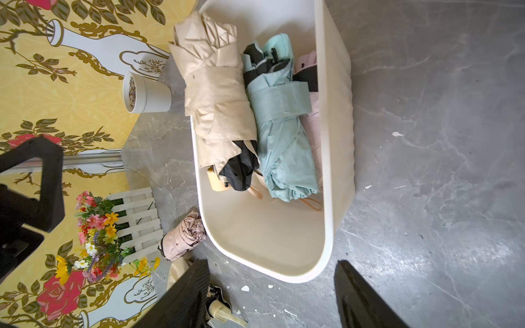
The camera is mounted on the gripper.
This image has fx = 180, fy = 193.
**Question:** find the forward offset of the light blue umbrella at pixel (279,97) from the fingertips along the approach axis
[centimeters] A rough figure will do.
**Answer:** Still 13 centimeters.

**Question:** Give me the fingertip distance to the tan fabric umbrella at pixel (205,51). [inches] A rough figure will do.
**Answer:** I estimate 7 inches.

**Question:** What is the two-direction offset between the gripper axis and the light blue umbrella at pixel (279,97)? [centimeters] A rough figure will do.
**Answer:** Move 1 centimeter to the right and 6 centimeters up.

